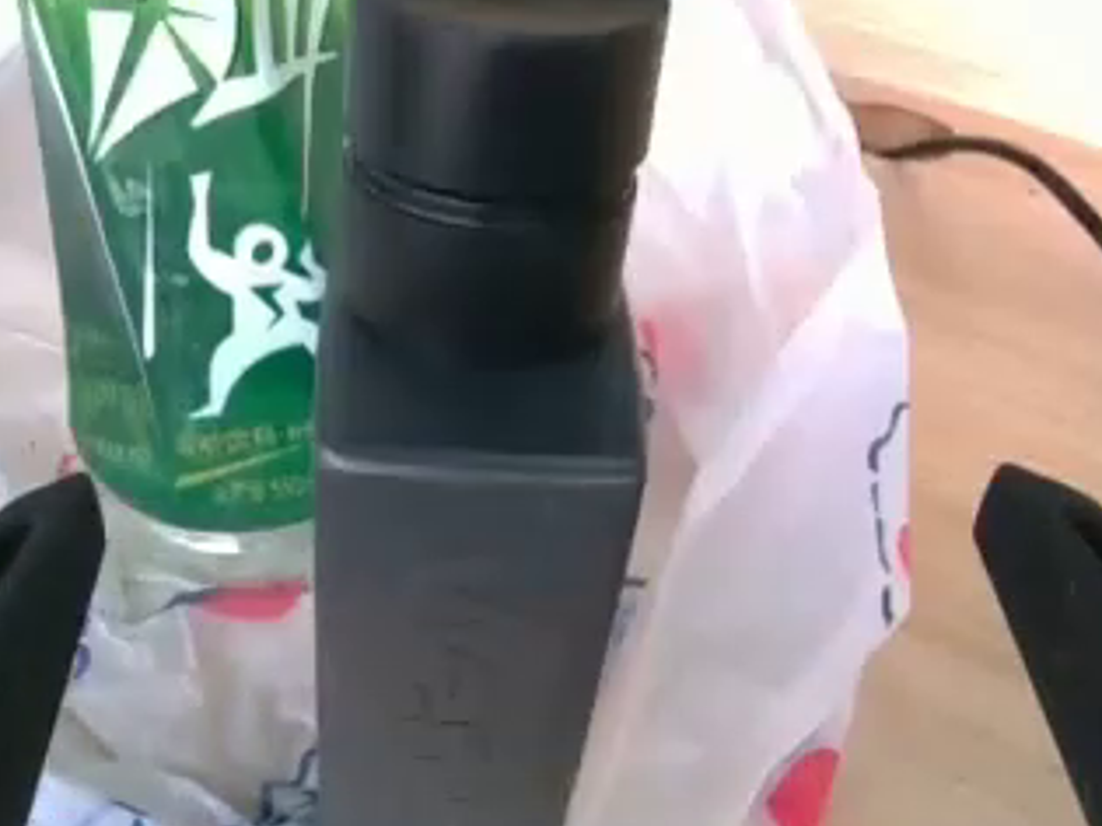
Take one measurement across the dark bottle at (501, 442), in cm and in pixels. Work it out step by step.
Actual span ≈ 3.1 cm
Edges: (318, 433), (642, 450)
Span in the image = sqrt((642 - 318)^2 + (450 - 433)^2) = 324 px
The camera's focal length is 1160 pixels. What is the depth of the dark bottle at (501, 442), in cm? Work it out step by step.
Depth = focal length * actual span / span in the image = 1160 * 3.1 / 324 = 11.1 cm
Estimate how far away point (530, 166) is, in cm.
10.5
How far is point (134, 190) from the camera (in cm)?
17.8
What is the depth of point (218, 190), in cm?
17.9
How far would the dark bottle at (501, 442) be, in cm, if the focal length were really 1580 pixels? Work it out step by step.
Depth = focal length * actual span / span in the image = 1580 * 3.1 / 324 = 15.1 cm
